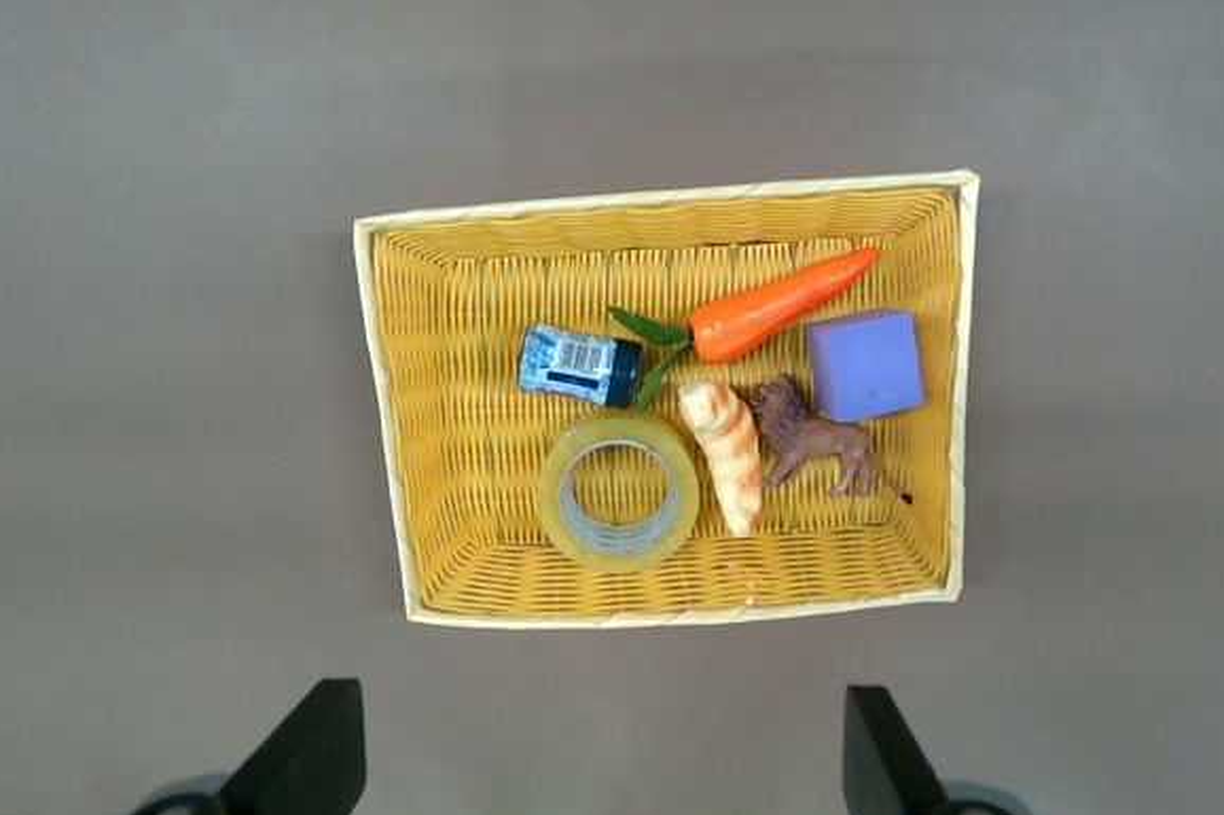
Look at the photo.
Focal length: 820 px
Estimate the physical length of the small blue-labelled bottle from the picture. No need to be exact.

78 mm

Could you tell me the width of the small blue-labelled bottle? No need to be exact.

42 mm

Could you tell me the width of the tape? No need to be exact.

109 mm

